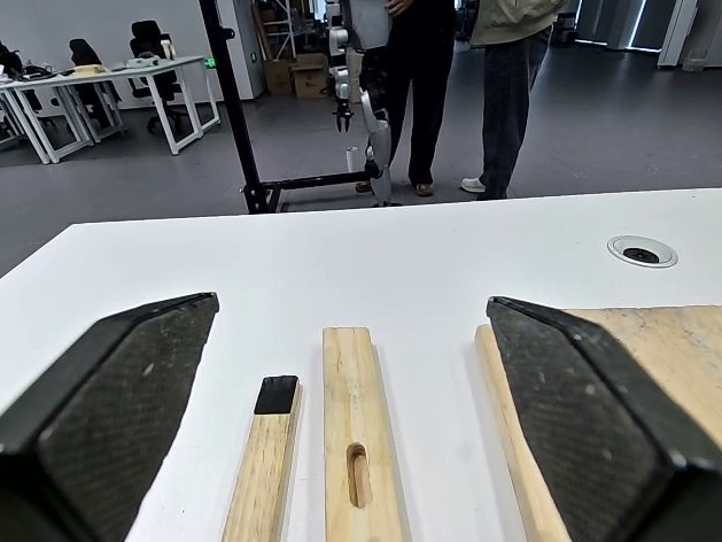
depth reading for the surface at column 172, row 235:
44.6 cm
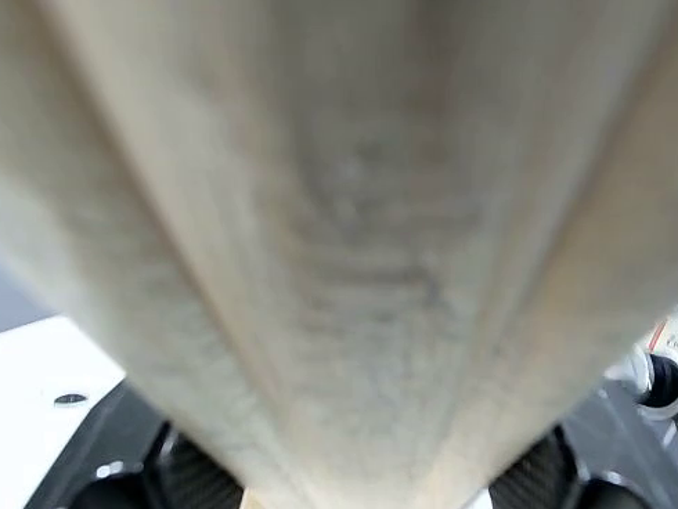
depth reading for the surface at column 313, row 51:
3.2 cm
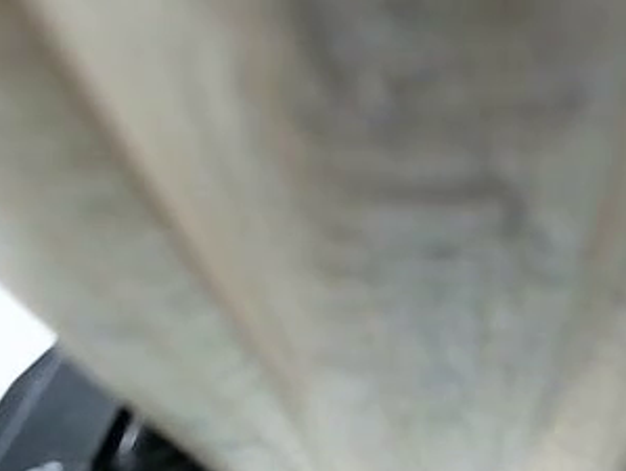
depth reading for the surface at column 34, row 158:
4.5 cm
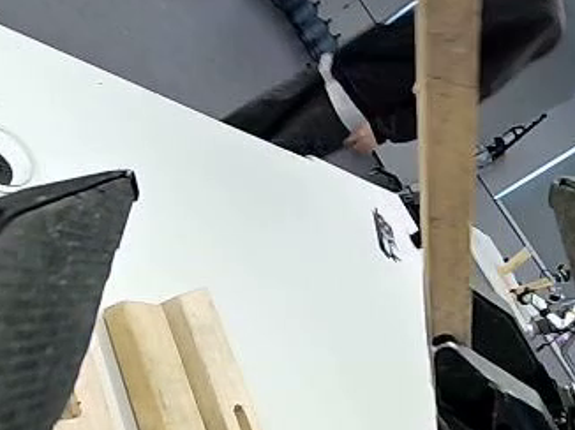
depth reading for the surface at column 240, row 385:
41.6 cm
